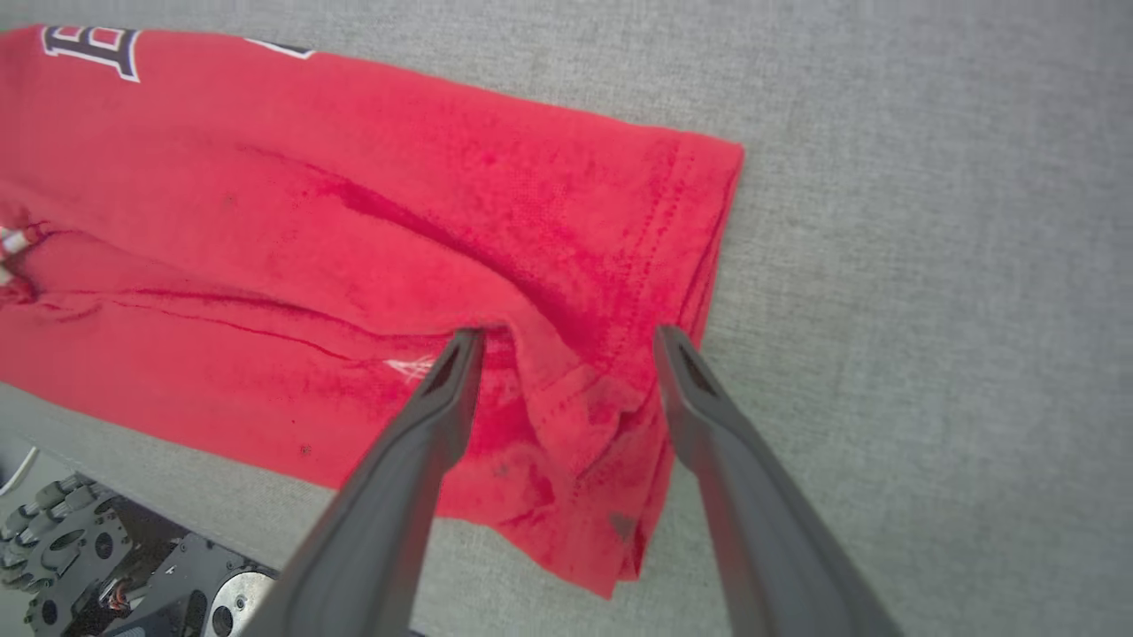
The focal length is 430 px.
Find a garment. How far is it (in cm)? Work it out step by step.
Pixel: (296, 206)
Opposite edges: (285, 472), (378, 64)
Size in the image = √((378 − 285)² + (472 − 64)²) = 418 px
True size ≈ 14.7 cm
Depth = focal length × true size ÷ size in the image = 430 × 14.7 ÷ 418 = 15.1 cm
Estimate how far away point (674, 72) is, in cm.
13.7
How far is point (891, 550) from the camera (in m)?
0.119
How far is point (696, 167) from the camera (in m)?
0.126
